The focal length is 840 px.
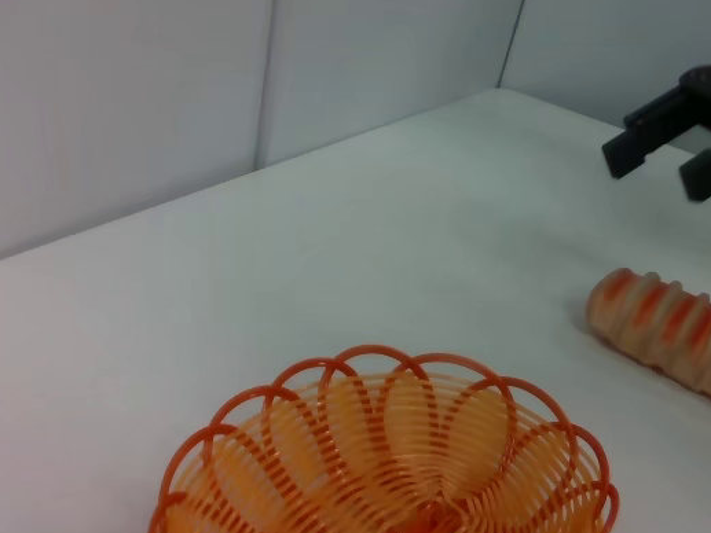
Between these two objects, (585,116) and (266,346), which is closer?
(266,346)

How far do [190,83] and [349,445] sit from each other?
260mm

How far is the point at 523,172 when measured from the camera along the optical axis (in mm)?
689

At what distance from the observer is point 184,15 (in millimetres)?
471

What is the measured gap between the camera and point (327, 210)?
22.12 inches

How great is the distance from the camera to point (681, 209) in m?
0.679

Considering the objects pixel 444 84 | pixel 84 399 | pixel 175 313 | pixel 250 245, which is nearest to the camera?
pixel 84 399

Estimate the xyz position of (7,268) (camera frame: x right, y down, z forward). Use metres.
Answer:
(-0.178, 0.001, 0.438)

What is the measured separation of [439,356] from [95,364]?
0.156m

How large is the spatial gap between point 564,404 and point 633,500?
0.210 feet

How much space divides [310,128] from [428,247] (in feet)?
0.493

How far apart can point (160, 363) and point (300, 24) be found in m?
0.273

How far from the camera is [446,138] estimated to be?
2.391 feet

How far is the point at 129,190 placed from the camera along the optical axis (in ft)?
1.641

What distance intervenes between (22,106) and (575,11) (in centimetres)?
59.1

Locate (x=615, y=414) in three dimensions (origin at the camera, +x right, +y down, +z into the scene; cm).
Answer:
(13.0, 7.4, 41.9)

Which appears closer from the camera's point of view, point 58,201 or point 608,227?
point 58,201

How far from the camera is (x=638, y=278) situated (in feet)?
1.547

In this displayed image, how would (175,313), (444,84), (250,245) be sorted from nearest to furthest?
1. (175,313)
2. (250,245)
3. (444,84)

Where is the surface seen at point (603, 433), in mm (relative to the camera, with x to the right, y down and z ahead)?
(119, 81, 404)

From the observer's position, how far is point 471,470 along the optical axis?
347 millimetres

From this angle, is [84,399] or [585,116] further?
[585,116]

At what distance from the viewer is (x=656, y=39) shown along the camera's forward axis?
80.0cm
